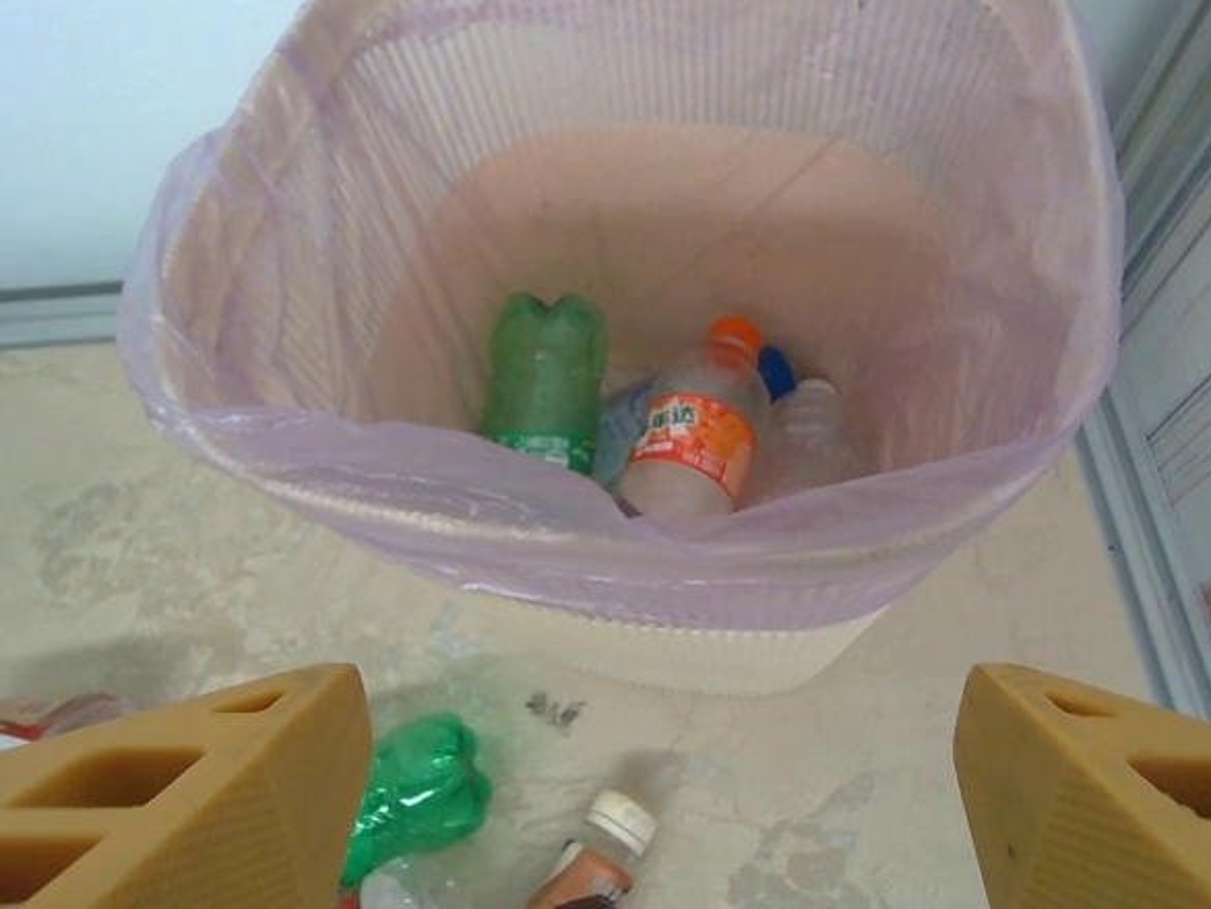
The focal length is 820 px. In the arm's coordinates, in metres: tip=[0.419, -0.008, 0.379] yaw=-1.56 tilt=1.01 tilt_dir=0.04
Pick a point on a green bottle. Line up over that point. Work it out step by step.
Green bottle: at (542, 377)
Spot straight below the gripper: (705, 848)
Error right in the picture ≈ -0.074 m
Error up in the picture ≈ 0.201 m
Picture right, in the arm's axes = (cos(yaw), sin(yaw)) = (cos(-1.56), sin(-1.56)) = (0.011, -1.000)
Picture up, in the arm's axes = (-sin(yaw), cos(yaw)) = (1.000, 0.011)
Move = error right * picture right + error up * picture up = -0.074 * (0.011, -1.000) + 0.201 * (1.000, 0.011) = (0.200, 0.076) m
Target = tip + move = (0.419, -0.008) + (0.200, 0.076) = (0.619, 0.068) m
Distance to move = sqrt(0.200^2 + 0.076^2) = 0.214 m
Lined up before moving (within 0.02 m)? 0.214 >= 0.02, so no
